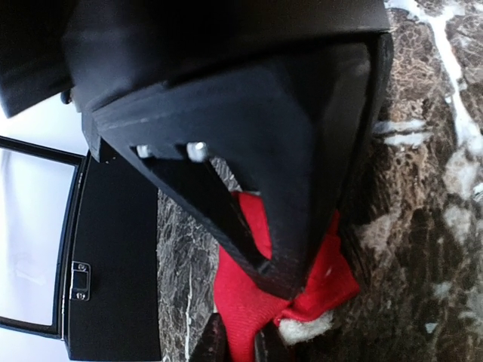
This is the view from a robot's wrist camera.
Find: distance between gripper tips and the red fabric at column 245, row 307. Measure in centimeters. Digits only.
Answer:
2.2
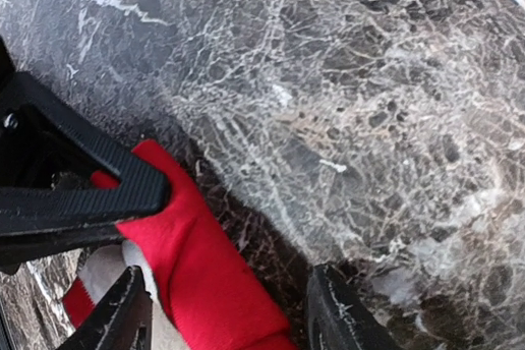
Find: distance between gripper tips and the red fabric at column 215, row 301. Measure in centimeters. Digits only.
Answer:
0.6
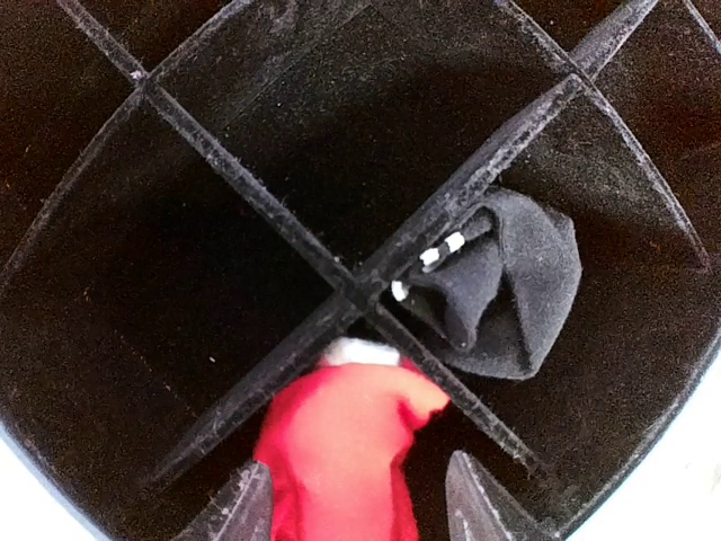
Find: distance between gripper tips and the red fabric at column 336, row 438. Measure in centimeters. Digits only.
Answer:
1.5
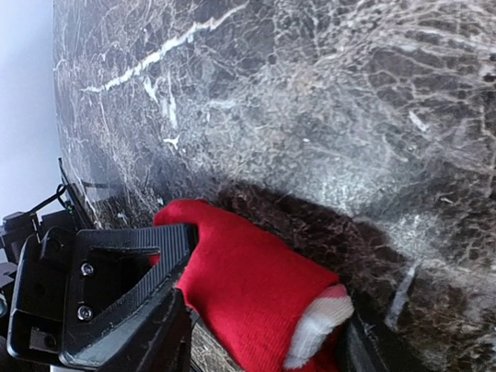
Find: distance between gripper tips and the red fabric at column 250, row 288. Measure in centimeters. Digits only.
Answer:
2.0
